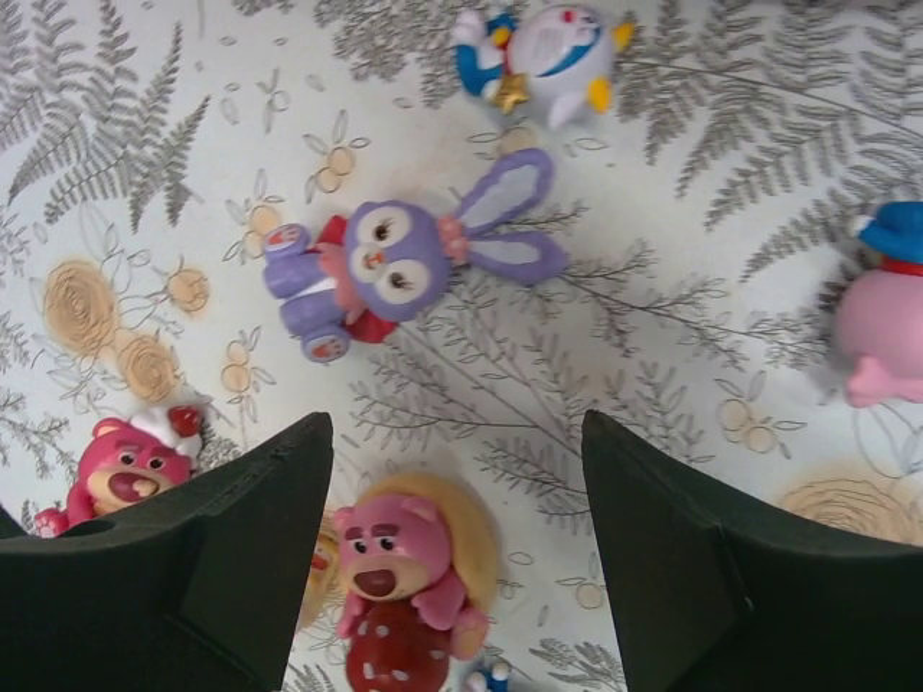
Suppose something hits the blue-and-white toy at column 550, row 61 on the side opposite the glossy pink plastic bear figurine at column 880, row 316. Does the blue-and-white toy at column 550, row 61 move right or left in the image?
right
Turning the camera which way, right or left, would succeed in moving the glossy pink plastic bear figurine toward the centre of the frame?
right
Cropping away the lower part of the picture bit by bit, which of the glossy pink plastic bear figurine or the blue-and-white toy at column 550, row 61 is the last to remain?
the blue-and-white toy
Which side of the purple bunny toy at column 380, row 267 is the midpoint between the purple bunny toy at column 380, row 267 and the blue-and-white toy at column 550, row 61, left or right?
right
